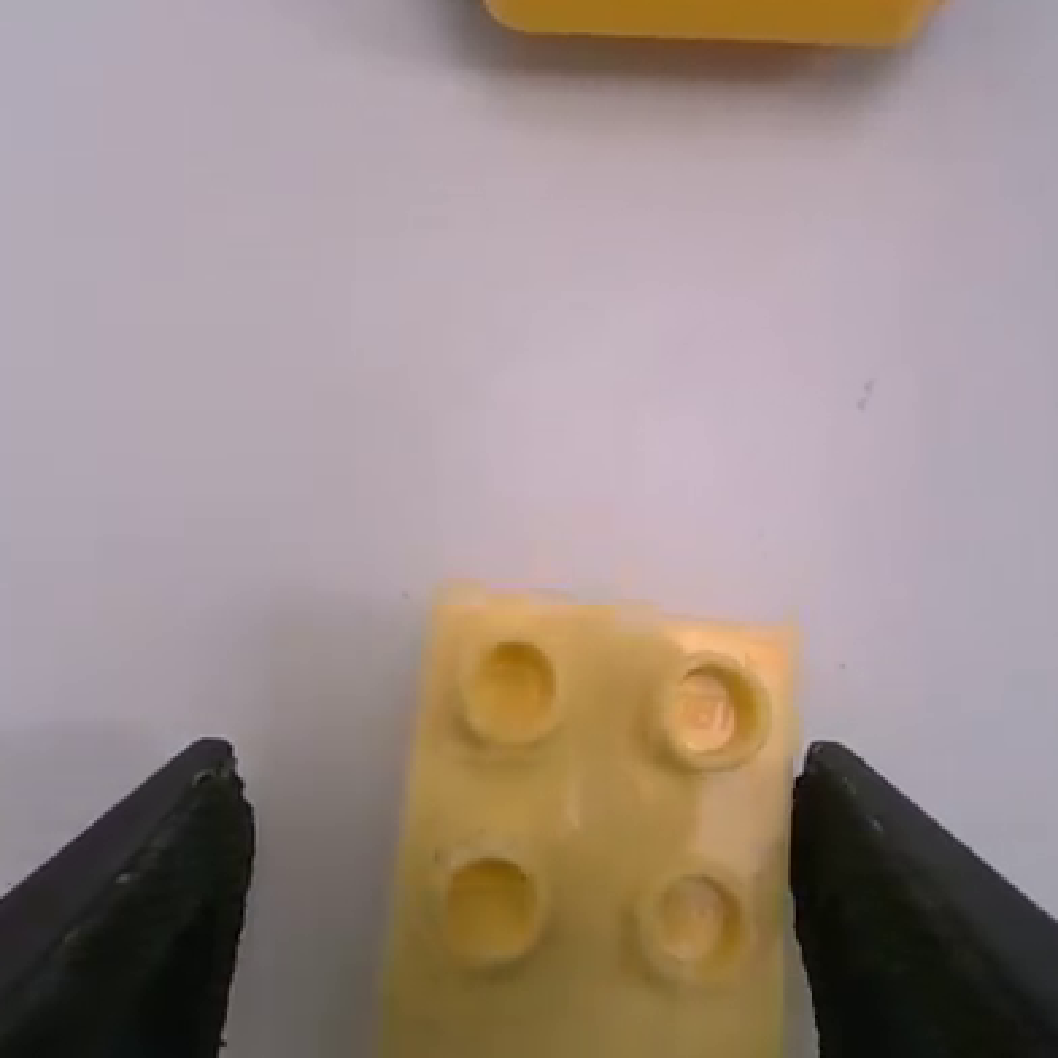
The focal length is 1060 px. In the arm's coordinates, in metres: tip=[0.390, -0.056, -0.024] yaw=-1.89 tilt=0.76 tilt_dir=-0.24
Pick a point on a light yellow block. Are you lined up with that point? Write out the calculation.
Light yellow block: pixel (589, 867)
Spot straight below the gripper: (514, 802)
Error right in the picture ≈ 0.007 m
Error up in the picture ≈ -0.005 m
Picture right, in the arm's axes = (cos(yaw), sin(yaw)) = (cos(-1.89), sin(-1.89)) = (-0.314, -0.949)
Picture up, in the arm's axes = (-sin(yaw), cos(yaw)) = (0.949, -0.314)
Move = error right * picture right + error up * picture up = 0.007 * (-0.314, -0.949) + (-0.005) * (0.949, -0.314) = (-0.007, -0.005) m
New position = tip + move = (0.390, -0.056) + (-0.007, -0.005) = (0.383, -0.061) m
Length of the move = sqrt((-0.007)^2 + (-0.005)^2) = 0.009 m
Lined up (within 0.02 m)? 0.009 < 0.02, so yes
